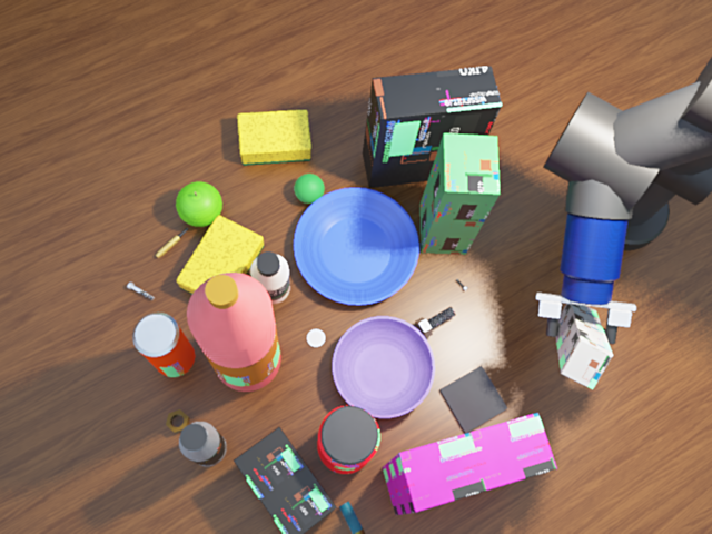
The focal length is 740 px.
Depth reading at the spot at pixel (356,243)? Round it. Looks like 1.07 meters.
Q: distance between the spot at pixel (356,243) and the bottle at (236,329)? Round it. The distance is about 0.35 meters.
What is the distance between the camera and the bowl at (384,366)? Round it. Roughly 1.01 meters from the viewpoint.
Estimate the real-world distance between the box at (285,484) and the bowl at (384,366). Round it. Roughly 0.21 meters in a straight line.
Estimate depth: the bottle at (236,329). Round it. It's about 0.75 meters away.
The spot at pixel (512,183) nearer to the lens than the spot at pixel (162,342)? No.
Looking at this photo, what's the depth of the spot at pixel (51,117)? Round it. 1.11 meters, roughly.
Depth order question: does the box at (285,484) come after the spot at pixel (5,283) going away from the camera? No.
